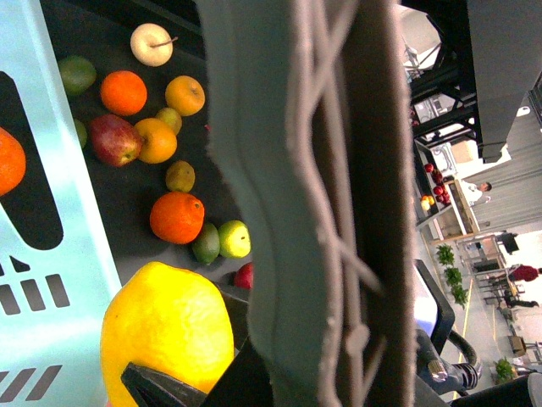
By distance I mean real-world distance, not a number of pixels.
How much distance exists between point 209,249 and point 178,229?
0.307 ft

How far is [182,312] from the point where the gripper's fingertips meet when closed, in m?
0.049

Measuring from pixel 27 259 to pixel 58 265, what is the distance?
0.025 metres

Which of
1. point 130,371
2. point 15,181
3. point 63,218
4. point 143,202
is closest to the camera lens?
point 130,371

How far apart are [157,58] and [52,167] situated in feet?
1.793

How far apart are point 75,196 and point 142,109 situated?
1.601ft

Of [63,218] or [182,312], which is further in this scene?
[63,218]

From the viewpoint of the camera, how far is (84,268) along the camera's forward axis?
0.680 feet

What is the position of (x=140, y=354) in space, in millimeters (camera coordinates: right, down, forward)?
(-47, 53, 121)

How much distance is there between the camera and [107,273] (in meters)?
0.211

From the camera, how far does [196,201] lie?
56.5 centimetres

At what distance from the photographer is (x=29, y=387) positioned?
7.95 inches

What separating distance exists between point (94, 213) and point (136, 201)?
37.6 centimetres

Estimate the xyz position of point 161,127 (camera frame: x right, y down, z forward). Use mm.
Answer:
(-189, -137, 584)

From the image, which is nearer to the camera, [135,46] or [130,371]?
[130,371]

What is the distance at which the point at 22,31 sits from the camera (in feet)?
0.601

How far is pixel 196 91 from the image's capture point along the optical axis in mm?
699

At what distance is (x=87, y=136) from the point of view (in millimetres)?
509

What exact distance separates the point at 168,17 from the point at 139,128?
29.5cm

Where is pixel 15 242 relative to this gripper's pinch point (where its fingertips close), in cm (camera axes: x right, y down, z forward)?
(-19.0, 0.4, 13.6)

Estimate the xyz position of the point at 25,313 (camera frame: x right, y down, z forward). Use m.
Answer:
(-0.168, 0.073, 0.230)

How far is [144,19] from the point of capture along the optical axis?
2.189 ft

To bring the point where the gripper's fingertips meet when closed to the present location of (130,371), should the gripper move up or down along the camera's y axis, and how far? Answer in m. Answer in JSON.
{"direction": "down", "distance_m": 0.035}

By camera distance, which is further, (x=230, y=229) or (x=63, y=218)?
(x=230, y=229)

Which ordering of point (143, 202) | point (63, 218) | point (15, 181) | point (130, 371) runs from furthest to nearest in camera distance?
1. point (143, 202)
2. point (15, 181)
3. point (63, 218)
4. point (130, 371)

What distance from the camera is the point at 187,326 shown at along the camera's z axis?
4.76 inches
